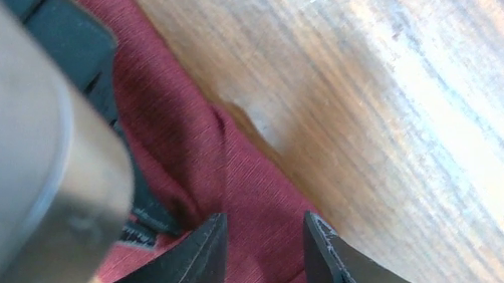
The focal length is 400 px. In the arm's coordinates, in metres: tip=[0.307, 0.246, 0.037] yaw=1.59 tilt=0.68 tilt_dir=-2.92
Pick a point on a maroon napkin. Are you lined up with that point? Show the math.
Maroon napkin: pixel (202, 167)
Going straight down, the gripper lands at: (270, 205)
Error right in the image ≈ -0.029 m
Error up in the image ≈ 0.016 m
Image right, in the arm's axes = (cos(yaw), sin(yaw)) = (cos(1.59), sin(1.59)) = (-0.019, 1.000)
Image up, in the arm's axes = (-sin(yaw), cos(yaw)) = (-1.000, -0.019)
Move = error right * image right + error up * image up = -0.029 * (-0.019, 1.000) + 0.016 * (-1.000, -0.019) = (-0.015, -0.029) m
New position = tip + move = (0.307, 0.246) + (-0.015, -0.029) = (0.292, 0.217) m
Length of the move = sqrt((-0.015)^2 + (-0.029)^2) = 0.033 m
Lined up (within 0.02 m)? 0.033 >= 0.02, so no
